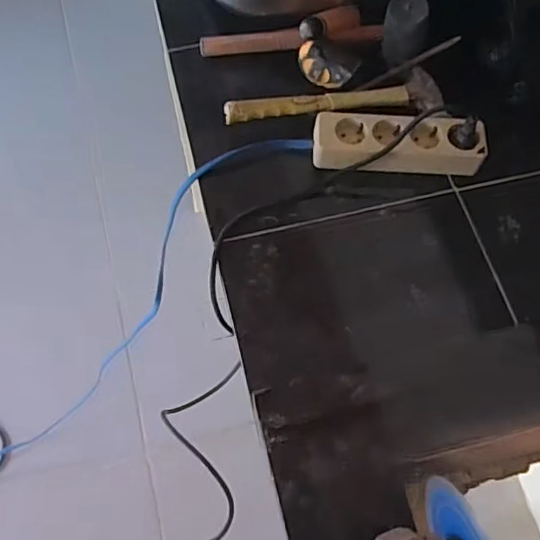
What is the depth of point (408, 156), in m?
0.617
